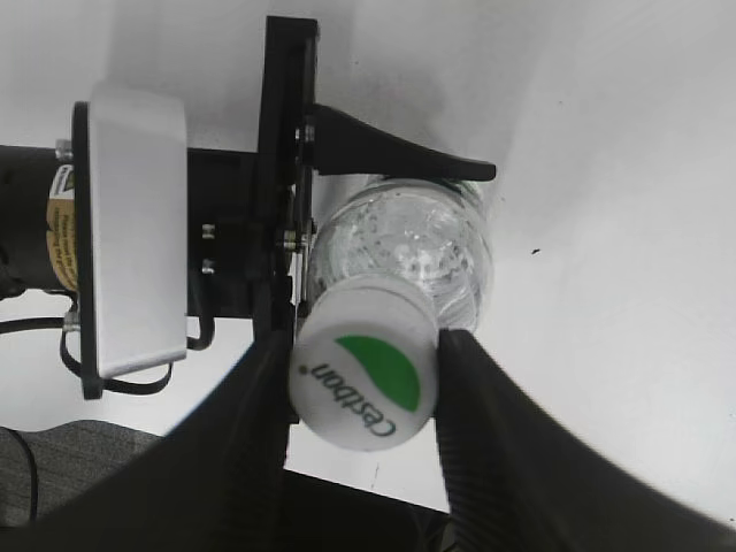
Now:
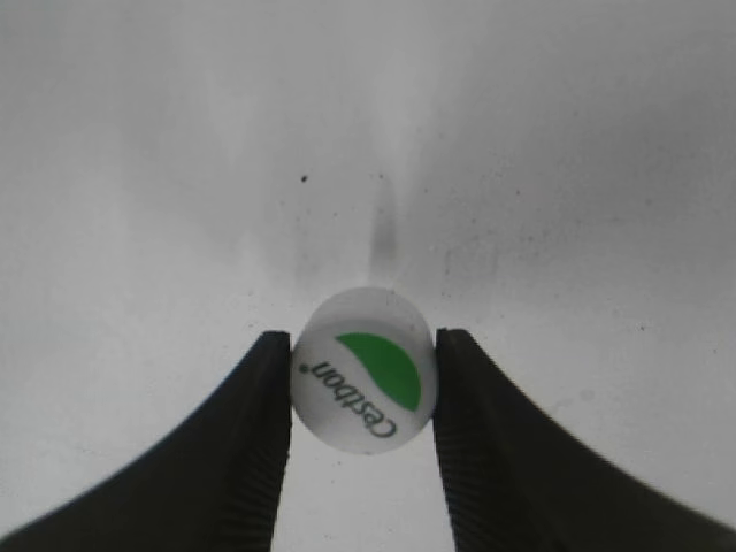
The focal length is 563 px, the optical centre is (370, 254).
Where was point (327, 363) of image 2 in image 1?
moved
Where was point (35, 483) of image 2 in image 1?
[701, 196]
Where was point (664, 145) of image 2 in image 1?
out of view
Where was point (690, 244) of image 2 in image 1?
out of view
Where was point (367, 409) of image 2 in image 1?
moved
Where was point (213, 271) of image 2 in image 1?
out of view
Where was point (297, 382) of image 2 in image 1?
moved
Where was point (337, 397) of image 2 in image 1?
moved
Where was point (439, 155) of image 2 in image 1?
out of view
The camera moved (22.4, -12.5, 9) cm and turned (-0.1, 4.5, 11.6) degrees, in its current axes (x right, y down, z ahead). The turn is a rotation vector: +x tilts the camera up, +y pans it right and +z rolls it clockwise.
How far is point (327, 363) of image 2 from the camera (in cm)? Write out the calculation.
Match in image 1: it moved, so can't triangulate
Depth by eye ≈ 11.2 cm
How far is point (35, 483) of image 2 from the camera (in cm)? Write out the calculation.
Match in image 1: (701, 196)
Lens distortion: small
Corrected for the turn = (701, 196) rotated by (0.1, -4.5, -11.6) degrees = (627, 139)
Shift in x = 627 − 35 = 592 px
Pixels from centre = 627 − 370 = 257 px
Depth = (focal length × move right − pixels from centre × move ahead) / shift = (563 × 22.4 − 257 × 9) / 592 = (12611.2 − 2313) / 592 = 10298.2 / 592 = 17.4 cm
